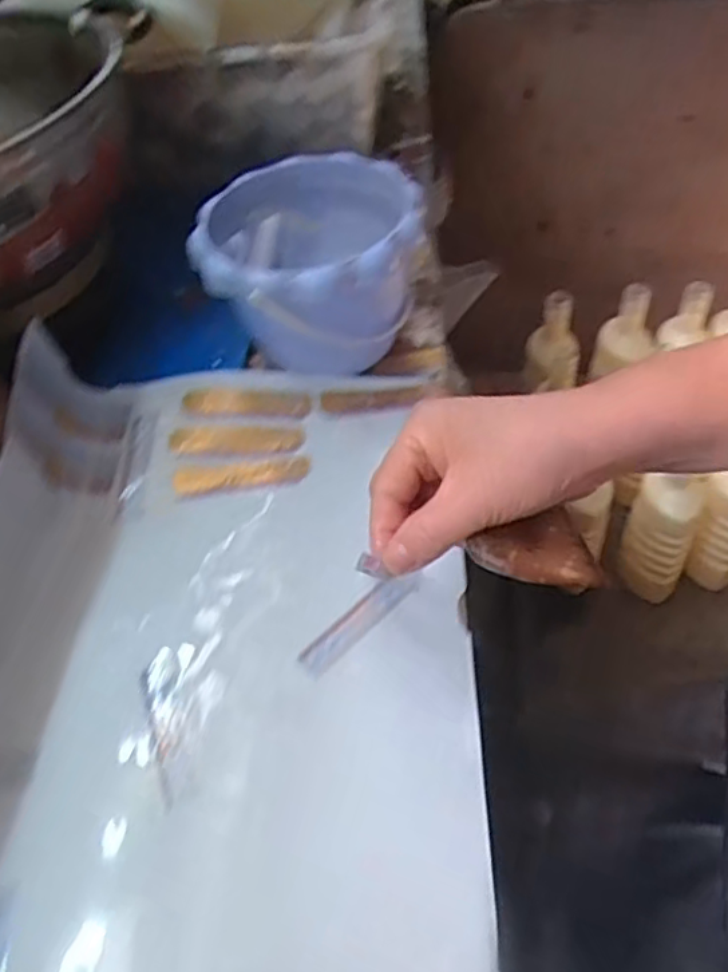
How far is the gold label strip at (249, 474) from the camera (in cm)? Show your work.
Endpoints: (172, 482), (309, 467)
Actual span ≈ 9.4 cm
Span in pixels = √((309 − 172)² + (482 − 467)²) = 138 px
Focal length ≈ 770 px
Distance = focal length × actual span ÷ span in pixels = 770 × 9.4 ÷ 138 = 52.4 cm
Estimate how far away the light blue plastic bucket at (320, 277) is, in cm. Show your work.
Endpoints: (186, 251), (420, 251)
Actual span ≈ 17.1 cm
Span in pixels = 420 − 186 = 234 px
Distance = focal length × actual span ÷ span in pixels = 770 × 17.1 ÷ 234 = 56.3 cm
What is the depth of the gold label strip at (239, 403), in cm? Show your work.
Endpoints: (182, 400), (311, 404)
Actual span ≈ 9.3 cm
Span in pixels = √((311 − 182)² + (404 − 400)²) = 129 px
Distance = focal length × actual span ÷ span in pixels = 770 × 9.3 ÷ 129 = 55.5 cm
